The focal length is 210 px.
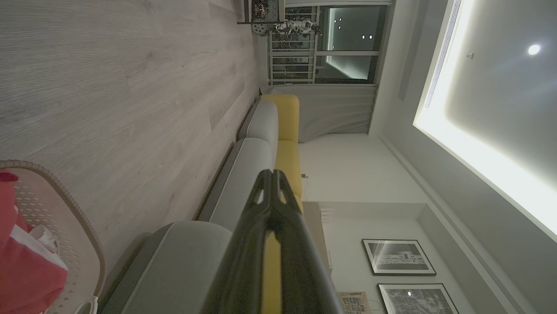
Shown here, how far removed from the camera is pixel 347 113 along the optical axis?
13.191 feet

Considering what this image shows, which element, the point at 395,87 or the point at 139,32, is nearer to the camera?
the point at 139,32

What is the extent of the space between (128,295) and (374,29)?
4569mm

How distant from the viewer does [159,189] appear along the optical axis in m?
0.829

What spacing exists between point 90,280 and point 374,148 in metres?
4.151

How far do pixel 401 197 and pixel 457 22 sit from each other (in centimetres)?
242.9

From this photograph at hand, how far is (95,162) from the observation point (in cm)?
54.1

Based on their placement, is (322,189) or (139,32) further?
(322,189)

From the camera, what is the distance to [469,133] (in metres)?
2.526

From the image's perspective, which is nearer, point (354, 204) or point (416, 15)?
point (354, 204)

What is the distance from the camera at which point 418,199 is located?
2732 millimetres

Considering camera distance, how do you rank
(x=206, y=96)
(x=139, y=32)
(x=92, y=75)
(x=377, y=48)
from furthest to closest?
1. (x=377, y=48)
2. (x=206, y=96)
3. (x=139, y=32)
4. (x=92, y=75)

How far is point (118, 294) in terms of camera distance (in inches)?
20.32

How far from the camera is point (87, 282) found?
1.228ft

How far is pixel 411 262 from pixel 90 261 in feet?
9.012

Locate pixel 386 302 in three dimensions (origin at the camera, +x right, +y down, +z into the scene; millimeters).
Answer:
(997, 1395, 1873)

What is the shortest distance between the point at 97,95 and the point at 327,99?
3.687m

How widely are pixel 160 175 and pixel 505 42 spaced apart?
3452 millimetres

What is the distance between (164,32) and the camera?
845 mm

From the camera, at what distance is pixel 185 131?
103.8 centimetres

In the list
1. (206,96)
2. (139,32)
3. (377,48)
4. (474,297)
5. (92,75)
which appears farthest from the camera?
(377,48)

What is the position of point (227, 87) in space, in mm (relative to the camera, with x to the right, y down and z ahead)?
(-412, -516, 1760)

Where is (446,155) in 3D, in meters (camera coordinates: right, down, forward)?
(2.307, 0.073, 2.824)
